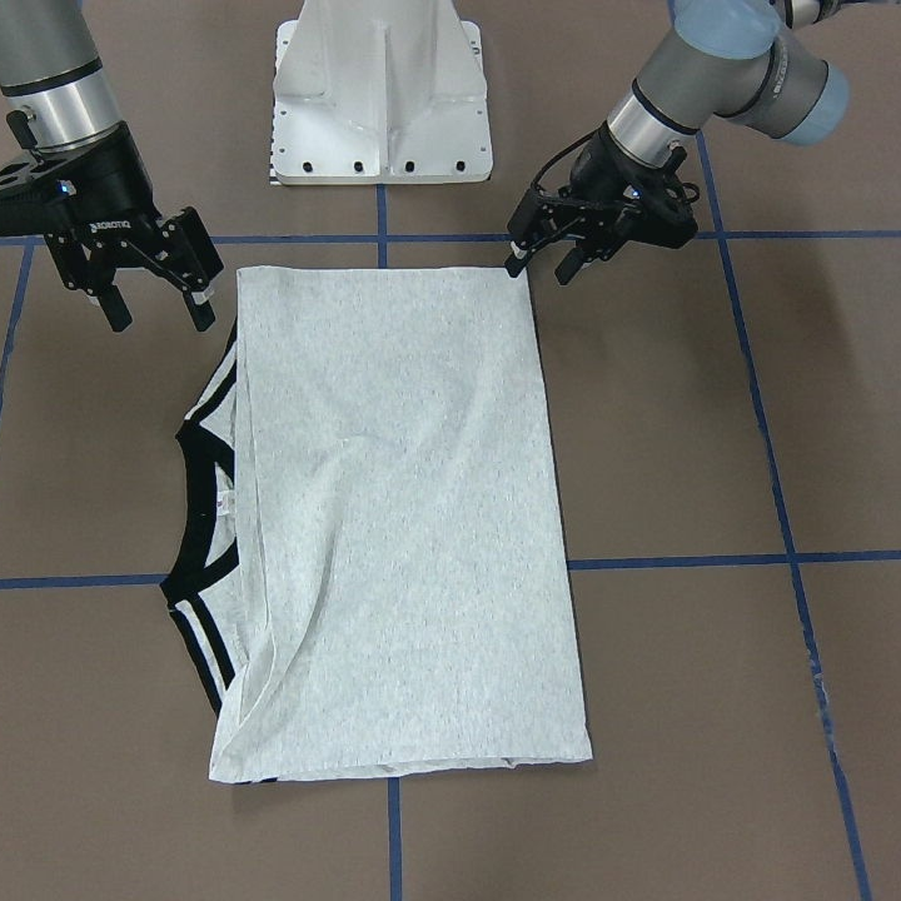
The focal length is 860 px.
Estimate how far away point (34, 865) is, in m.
0.719
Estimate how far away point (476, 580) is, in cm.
83.1
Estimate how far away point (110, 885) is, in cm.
71.5
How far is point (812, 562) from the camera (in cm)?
85.4
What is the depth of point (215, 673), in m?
0.781
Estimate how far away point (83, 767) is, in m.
0.751
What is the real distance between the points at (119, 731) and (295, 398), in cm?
35.6
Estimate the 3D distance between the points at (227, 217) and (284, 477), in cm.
34.4
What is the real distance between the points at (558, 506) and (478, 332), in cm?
21.6
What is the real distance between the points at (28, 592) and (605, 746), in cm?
55.3
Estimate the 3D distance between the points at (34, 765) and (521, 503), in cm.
49.7
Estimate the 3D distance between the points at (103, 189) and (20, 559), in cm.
37.1
